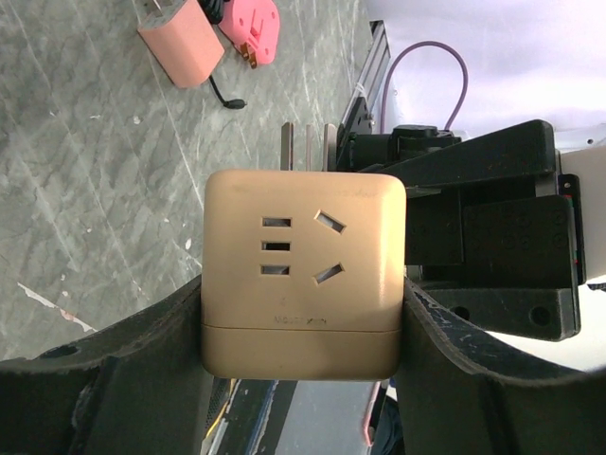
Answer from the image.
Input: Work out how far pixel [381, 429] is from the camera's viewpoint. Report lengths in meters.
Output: Approx. 0.851 m.
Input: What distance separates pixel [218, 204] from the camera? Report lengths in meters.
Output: Approx. 0.110 m.
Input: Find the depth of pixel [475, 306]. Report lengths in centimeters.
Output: Approx. 17.8 cm.
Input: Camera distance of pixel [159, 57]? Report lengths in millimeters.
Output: Approx. 266 mm.
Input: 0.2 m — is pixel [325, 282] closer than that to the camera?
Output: Yes.
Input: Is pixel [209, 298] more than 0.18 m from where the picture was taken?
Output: No.
